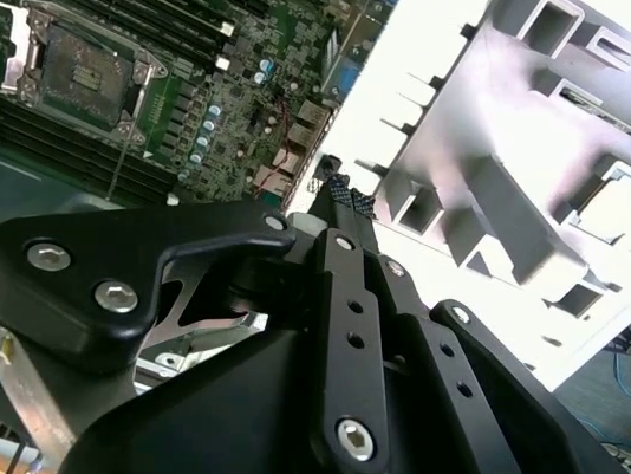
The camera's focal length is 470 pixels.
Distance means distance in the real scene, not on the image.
From the point at (123, 6) to the point at (271, 180) it is 15.0 cm.
The z-distance from the camera to the point at (76, 335) is 6.6 cm.
In this image, the depth of the point at (544, 187) is roughly 38.5 cm.
